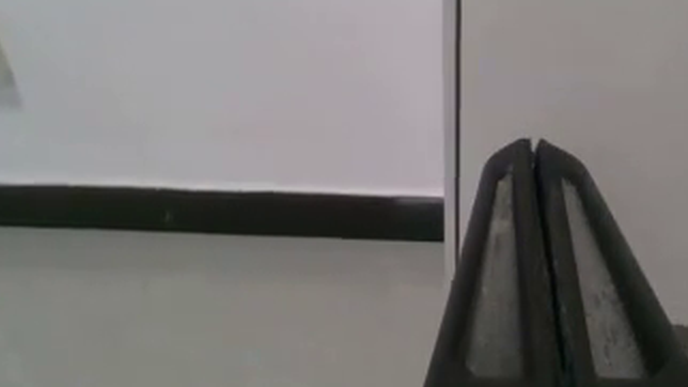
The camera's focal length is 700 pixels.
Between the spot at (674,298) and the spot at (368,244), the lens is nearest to the spot at (674,298).
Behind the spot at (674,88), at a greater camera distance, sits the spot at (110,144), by 48.9 centimetres.
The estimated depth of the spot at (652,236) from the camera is 62.6 centimetres.
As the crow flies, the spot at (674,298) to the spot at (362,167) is 46.2 centimetres.
